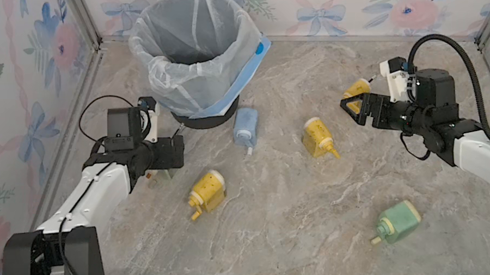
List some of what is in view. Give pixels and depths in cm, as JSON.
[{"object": "yellow pencil sharpener", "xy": [208, 194], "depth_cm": 84.8}, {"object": "yellow pencil sharpener", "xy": [317, 138], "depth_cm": 93.2}, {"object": "black trash bin", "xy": [197, 124], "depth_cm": 103.4}, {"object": "clear trash bag blue band", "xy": [203, 48], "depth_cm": 103.1}, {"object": "blue pencil sharpener", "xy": [246, 120], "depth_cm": 95.9}]
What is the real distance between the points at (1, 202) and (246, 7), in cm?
75.7
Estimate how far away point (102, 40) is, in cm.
125.6
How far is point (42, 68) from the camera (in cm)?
99.3
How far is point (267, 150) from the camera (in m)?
0.997
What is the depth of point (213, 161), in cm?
97.8
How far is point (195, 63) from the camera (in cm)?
80.4
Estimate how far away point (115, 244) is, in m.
0.855
